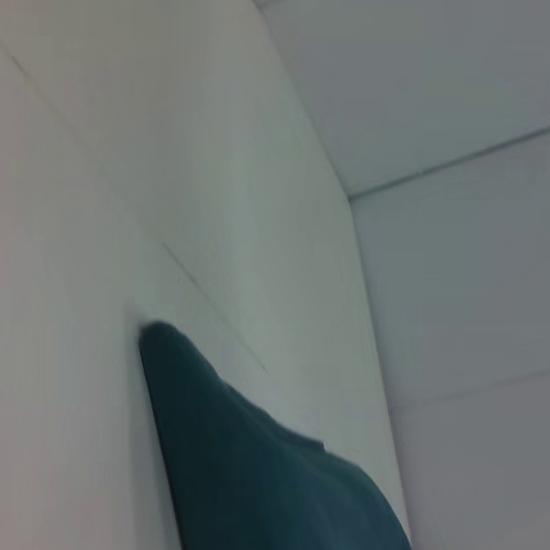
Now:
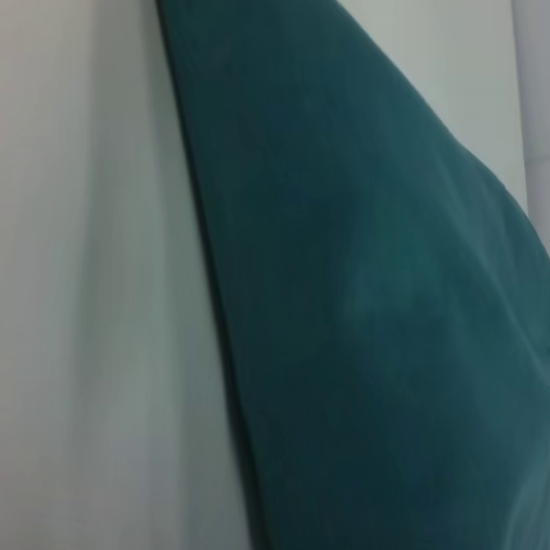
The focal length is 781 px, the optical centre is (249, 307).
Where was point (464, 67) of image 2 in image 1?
[334, 366]
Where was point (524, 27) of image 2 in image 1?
[377, 311]
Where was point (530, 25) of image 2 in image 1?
[381, 310]
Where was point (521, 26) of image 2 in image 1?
[374, 310]
